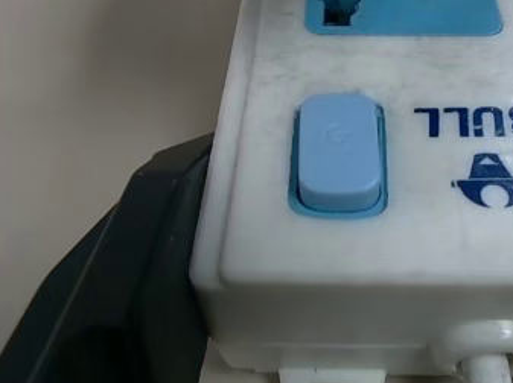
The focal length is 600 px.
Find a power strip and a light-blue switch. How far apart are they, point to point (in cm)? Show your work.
Power strip: pixel (413, 208), depth ≈ 7.9 cm
Light-blue switch: pixel (338, 145), depth ≈ 8.1 cm
Offset across the image ≈ 1.3 cm
Depth offset = 8.1 - 7.9 = 0.2 cm
Total distance = √(offset across the image² + depth offset²) = √(1.3² + 0.2²) = 1.3 cm
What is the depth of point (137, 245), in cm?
6.7
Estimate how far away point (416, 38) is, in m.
0.100
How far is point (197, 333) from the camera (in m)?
0.077
